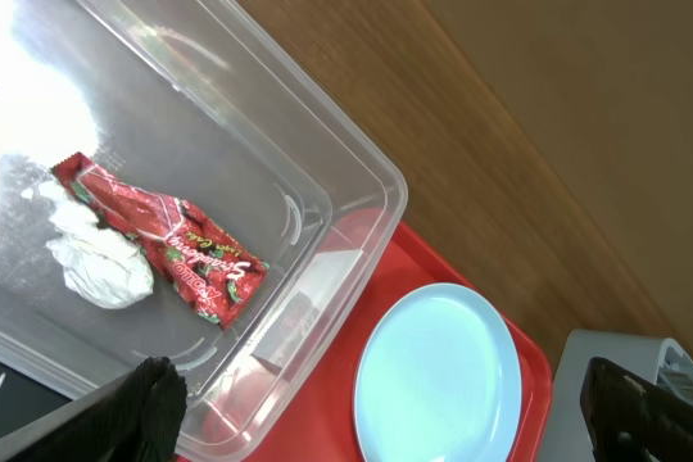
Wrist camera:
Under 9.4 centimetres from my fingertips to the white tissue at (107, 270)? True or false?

false

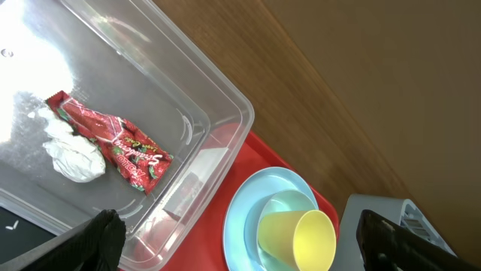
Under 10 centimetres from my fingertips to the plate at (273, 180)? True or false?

false

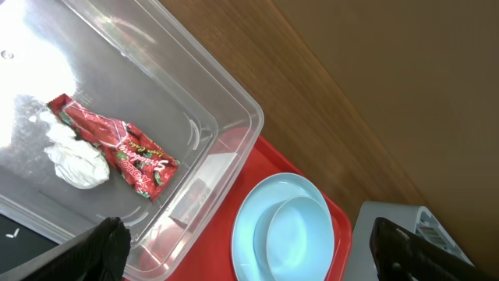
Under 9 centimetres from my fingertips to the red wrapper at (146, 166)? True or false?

false

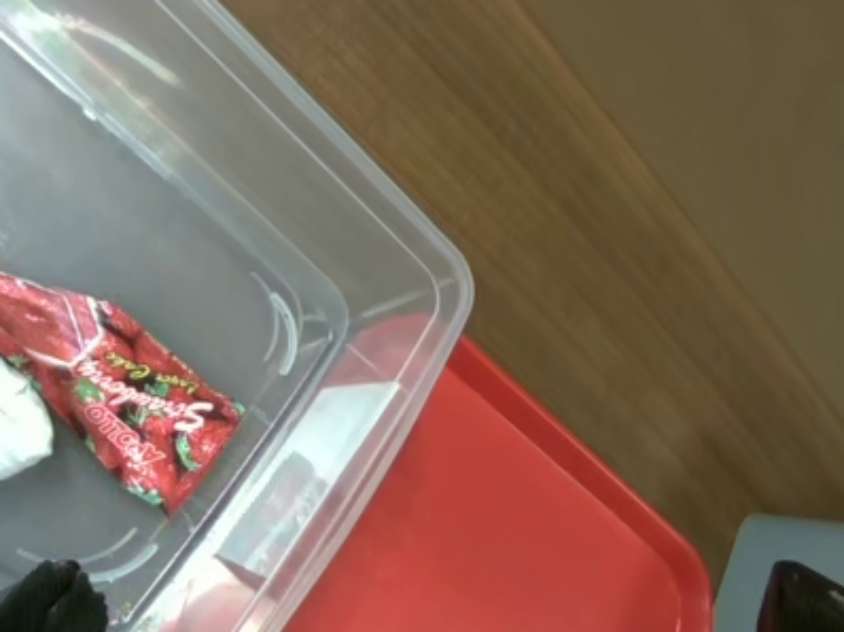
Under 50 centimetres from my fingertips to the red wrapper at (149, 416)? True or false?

true

